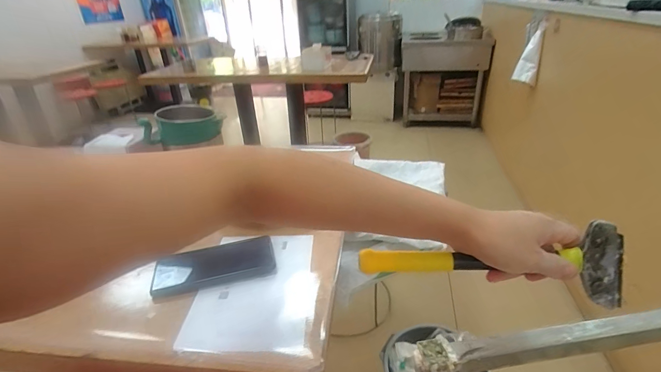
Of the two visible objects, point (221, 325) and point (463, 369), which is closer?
point (463, 369)

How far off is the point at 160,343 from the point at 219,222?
18.1 centimetres

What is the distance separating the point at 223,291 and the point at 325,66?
5.107ft

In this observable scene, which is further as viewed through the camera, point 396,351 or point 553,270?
point 396,351

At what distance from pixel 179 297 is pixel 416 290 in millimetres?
1079

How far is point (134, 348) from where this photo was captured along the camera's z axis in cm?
39.1

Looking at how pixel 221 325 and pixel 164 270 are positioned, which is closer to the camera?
pixel 221 325

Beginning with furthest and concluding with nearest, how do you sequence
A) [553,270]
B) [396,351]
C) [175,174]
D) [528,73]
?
[528,73] → [396,351] → [553,270] → [175,174]

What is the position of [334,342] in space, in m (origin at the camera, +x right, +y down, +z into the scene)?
(0.013, 0.527, 1.198)

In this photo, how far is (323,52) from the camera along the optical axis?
73.16 inches

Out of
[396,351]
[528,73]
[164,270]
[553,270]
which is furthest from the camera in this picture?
[528,73]

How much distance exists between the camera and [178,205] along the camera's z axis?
0.987 ft

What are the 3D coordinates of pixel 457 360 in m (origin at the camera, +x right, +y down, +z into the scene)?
(0.129, 0.178, 0.361)

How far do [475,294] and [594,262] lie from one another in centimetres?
101.6

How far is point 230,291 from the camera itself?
47.1 cm

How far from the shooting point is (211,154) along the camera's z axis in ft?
1.033

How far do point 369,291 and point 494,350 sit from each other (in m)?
1.054

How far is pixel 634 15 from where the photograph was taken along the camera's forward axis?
3.467ft

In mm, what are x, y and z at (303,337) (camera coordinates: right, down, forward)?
(-31, 172, 403)

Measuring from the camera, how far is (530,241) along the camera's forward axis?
0.336 m

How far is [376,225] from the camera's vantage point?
34.4 centimetres

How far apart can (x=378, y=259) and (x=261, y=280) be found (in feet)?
0.616

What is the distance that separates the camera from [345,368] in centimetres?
110.7
